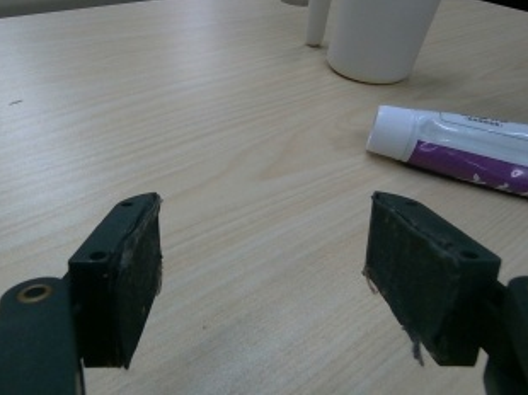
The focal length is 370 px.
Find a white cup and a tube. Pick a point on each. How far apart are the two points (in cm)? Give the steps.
White cup: at (384, 16), depth: about 25.7 cm
Tube: at (527, 160), depth: about 18.7 cm
Difference in the image plane: about 11.6 cm
Depth difference = 25.7 - 18.7 = 7.0 cm
Straight-line distance = sqrt(difference in the image plane^2 + depth difference^2) = sqrt(11.6^2 + 7.0^2) = 13.5 cm
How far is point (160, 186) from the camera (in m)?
0.190
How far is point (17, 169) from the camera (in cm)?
19.3
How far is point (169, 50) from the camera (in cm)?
32.8
